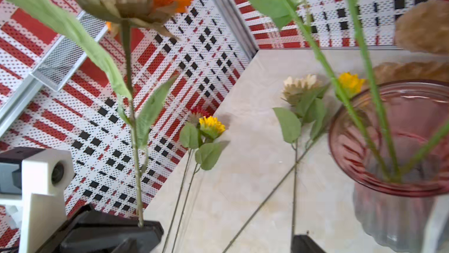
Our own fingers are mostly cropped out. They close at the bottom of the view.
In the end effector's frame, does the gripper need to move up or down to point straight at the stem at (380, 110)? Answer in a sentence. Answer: To aim directly at the stem at (380, 110), the end effector must shift, in its own frame, up.
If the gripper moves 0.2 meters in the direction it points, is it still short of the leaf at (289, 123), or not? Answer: yes
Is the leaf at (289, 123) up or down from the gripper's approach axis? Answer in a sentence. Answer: In the end effector's frame, the vertical direction toward the leaf at (289, 123) is down.
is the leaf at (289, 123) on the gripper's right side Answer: yes
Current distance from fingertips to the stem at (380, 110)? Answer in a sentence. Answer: The distance separating the stem at (380, 110) from the fingertips is 0.19 meters.
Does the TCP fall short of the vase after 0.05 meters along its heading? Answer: yes
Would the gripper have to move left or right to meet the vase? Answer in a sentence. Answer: Relative to the end effector, the vase falls on the right.
